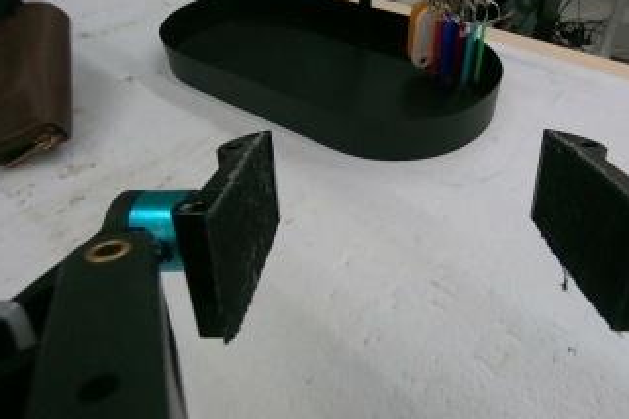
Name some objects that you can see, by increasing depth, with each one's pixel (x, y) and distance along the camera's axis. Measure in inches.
colorful key tag: [461, 30], 11.5 in
colorful key tag: [449, 36], 11.7 in
colorful key tag: [424, 32], 11.9 in

